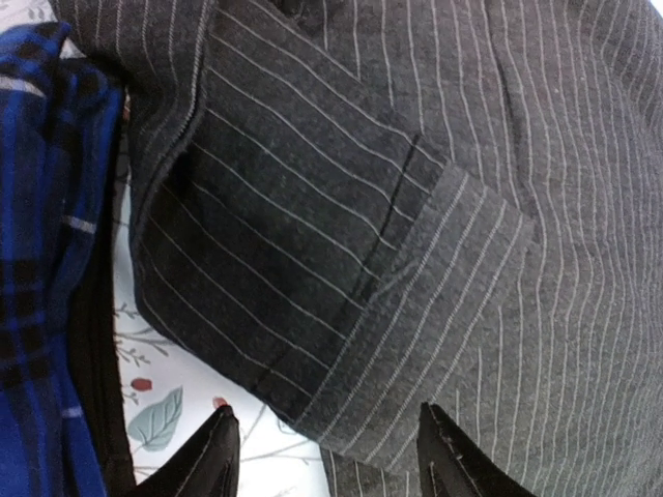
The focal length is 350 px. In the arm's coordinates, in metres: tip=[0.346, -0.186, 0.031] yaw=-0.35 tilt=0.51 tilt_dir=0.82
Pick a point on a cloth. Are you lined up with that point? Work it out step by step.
Cloth: at (58, 104)
Where the gripper would land: (318, 400)
Gap right in the image ≈ -0.072 m
Gap up in the image ≈ 0.086 m
Image right, in the arm's axes = (cos(yaw), sin(yaw)) = (cos(-0.35), sin(-0.35)) = (0.939, -0.343)
Image up, in the arm's axes = (-sin(yaw), cos(yaw)) = (0.343, 0.939)
Move = gap right · image right + gap up · image up = -0.072 · (0.939, -0.343) + 0.086 · (0.343, 0.939) = (-0.038, 0.105) m
Goal = tip + move = (0.346, -0.186) + (-0.038, 0.105) = (0.308, -0.081) m
Distance to move = √((-0.038)² + 0.105²) = 0.112 m
Lined up (within 0.02 m)? 0.112 ≥ 0.02, so no
